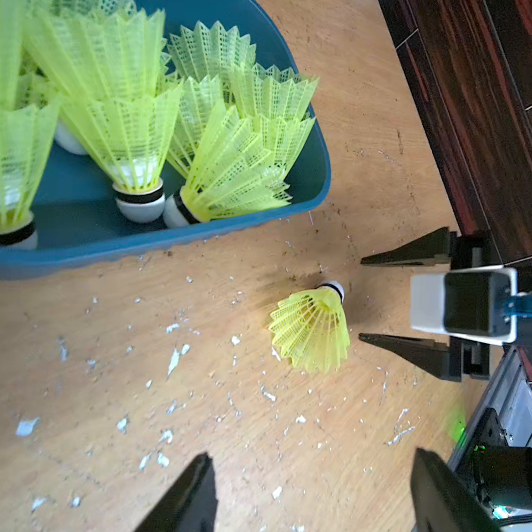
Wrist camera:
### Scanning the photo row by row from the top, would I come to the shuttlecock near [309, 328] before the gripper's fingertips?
Yes.

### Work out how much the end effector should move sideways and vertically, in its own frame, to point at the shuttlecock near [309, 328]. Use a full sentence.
The in-plane displacement from the gripper axis to the shuttlecock near [309, 328] amounts to 4 mm to the right and 85 mm down.

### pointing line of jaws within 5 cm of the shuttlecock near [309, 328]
no

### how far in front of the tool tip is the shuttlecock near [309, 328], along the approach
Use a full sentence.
The approach-axis offset between the TCP and the shuttlecock near [309, 328] is 183 mm.

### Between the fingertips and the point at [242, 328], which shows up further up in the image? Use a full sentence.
In the image, the point at [242, 328] appears further up.

